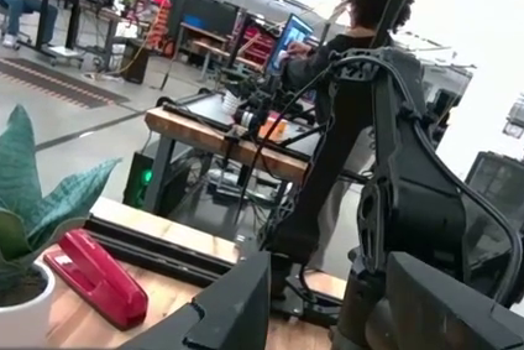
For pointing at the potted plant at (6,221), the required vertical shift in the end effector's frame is down.
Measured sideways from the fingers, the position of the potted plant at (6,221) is 10.5 inches left.
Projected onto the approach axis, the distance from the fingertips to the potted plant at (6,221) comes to 8.7 inches.
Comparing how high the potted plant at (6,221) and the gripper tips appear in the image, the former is higher.
